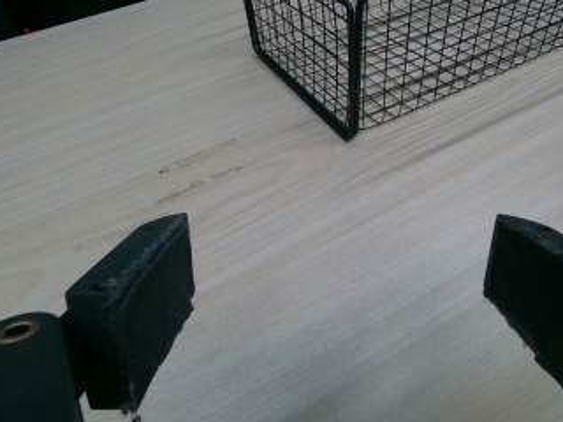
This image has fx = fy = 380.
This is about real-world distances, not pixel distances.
Distance of the spot at pixel (x=250, y=313) relative to the spot at pixel (x=393, y=264)? Roughly is fine. Don't use digits.
Seven centimetres.
How much distance separates the camera from the spot at pixel (x=250, y=313)? Roughly is fine. Don't use digits.
Seventeen centimetres.
In this image, which is closer: the spot at pixel (x=305, y=257) or the spot at pixel (x=403, y=130)?
The spot at pixel (x=305, y=257).
